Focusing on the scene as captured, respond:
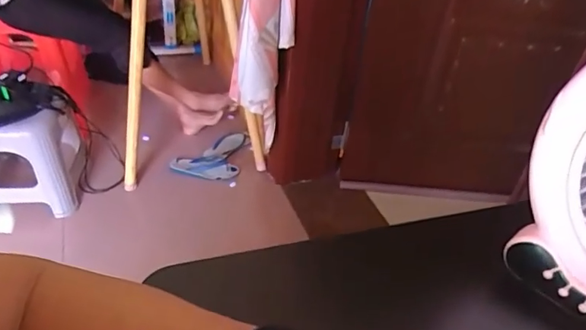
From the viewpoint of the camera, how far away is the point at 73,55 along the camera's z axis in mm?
1648

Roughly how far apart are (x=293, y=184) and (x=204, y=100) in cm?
47.8

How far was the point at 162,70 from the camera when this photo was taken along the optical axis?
1.723 meters

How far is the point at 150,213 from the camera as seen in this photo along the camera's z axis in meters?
1.557

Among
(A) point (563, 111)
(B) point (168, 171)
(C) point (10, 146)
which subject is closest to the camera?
(A) point (563, 111)

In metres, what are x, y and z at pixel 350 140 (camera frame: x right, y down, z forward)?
(0.215, -0.089, 1.719)

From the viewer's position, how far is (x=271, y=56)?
4.452 feet

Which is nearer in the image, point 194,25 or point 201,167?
point 201,167

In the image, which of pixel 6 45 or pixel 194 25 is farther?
pixel 194 25

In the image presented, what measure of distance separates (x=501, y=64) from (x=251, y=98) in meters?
0.762

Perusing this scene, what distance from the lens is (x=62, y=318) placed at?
0.268 metres

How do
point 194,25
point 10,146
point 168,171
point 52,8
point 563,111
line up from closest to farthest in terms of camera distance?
1. point 563,111
2. point 10,146
3. point 52,8
4. point 168,171
5. point 194,25

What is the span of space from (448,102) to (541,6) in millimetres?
383

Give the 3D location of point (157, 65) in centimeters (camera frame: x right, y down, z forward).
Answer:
(-50.0, -36.7, 170.4)

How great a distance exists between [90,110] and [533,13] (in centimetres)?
156.9

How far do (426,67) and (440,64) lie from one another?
0.046m

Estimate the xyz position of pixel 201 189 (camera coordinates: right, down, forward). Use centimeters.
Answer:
(-32.6, 8.6, 165.3)

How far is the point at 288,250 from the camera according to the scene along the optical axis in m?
0.419

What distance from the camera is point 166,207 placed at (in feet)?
5.206

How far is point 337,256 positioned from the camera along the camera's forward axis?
1.407 ft

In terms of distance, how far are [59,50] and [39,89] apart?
0.897ft

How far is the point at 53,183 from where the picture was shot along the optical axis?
132.0 centimetres

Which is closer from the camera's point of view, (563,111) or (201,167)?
(563,111)
